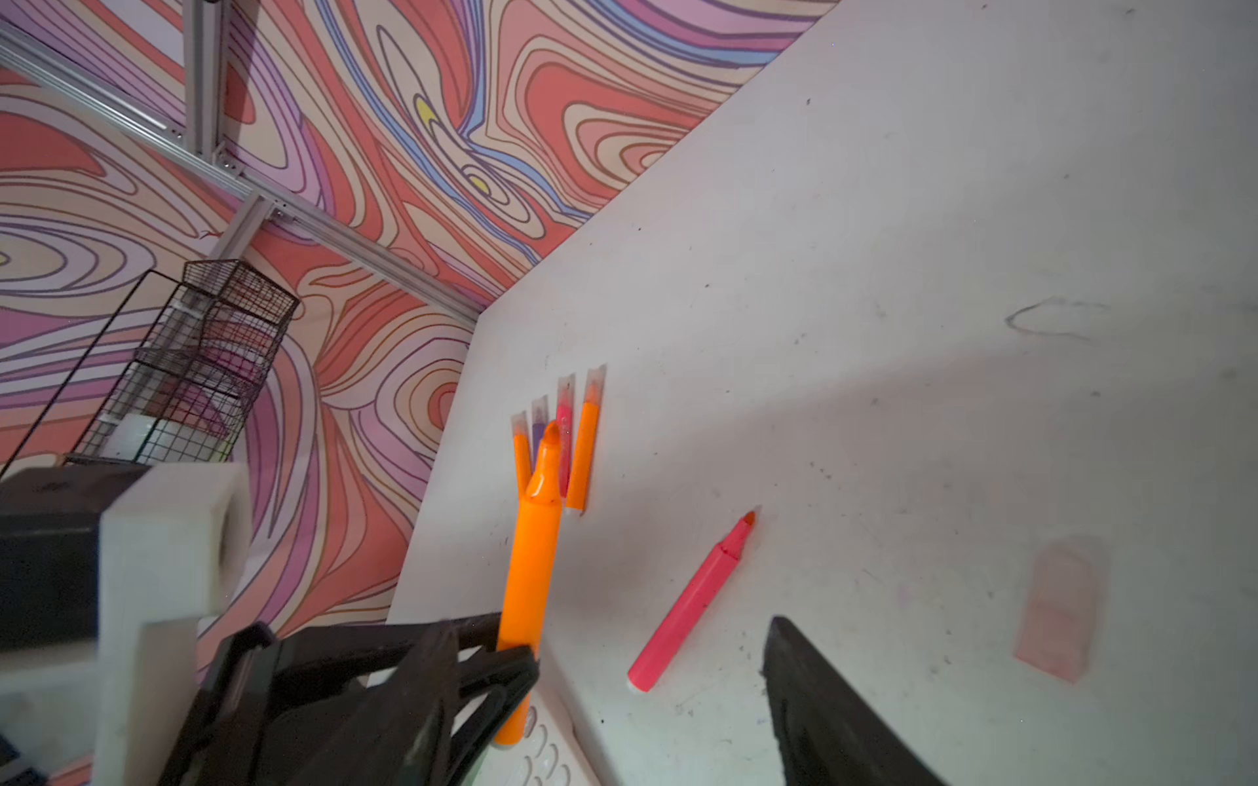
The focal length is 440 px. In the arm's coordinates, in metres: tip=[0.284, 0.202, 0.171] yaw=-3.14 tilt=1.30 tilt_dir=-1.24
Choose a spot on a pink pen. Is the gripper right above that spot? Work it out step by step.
Pink pen: at (718, 566)
Going straight down, the gripper lands at: (893, 700)
Gap right in the picture ≈ -0.064 m
Gap up in the picture ≈ 0.062 m
Picture right, in the arm's axes = (cos(yaw), sin(yaw)) = (cos(-3.14), sin(-3.14)) = (-1.000, -0.002)
Picture up, in the arm's axes = (-sin(yaw), cos(yaw)) = (0.002, -1.000)
Move = gap right · picture right + gap up · picture up = -0.064 · (-1.000, -0.002) + 0.062 · (0.002, -1.000) = (0.064, -0.062) m
New position = tip + move = (0.284, 0.202) + (0.064, -0.062) = (0.348, 0.140) m
Distance to move = √(0.064² + (-0.062)²) = 0.089 m
Lined up (within 0.02 m)? 0.089 ≥ 0.02, so no
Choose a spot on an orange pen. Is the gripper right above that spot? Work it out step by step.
Orange pen: at (578, 486)
Going straight down, the gripper lands at: (893, 700)
Gap right in the picture ≈ -0.191 m
Gap up in the picture ≈ 0.158 m
Picture right, in the arm's axes = (cos(yaw), sin(yaw)) = (cos(-3.14), sin(-3.14)) = (-1.000, -0.002)
Picture up, in the arm's axes = (-sin(yaw), cos(yaw)) = (0.002, -1.000)
Move = gap right · picture right + gap up · picture up = -0.191 · (-1.000, -0.002) + 0.158 · (0.002, -1.000) = (0.191, -0.158) m
New position = tip + move = (0.284, 0.202) + (0.191, -0.158) = (0.475, 0.044) m
Distance to move = √(0.191² + (-0.158)²) = 0.248 m
Lined up (within 0.02 m)? 0.248 ≥ 0.02, so no
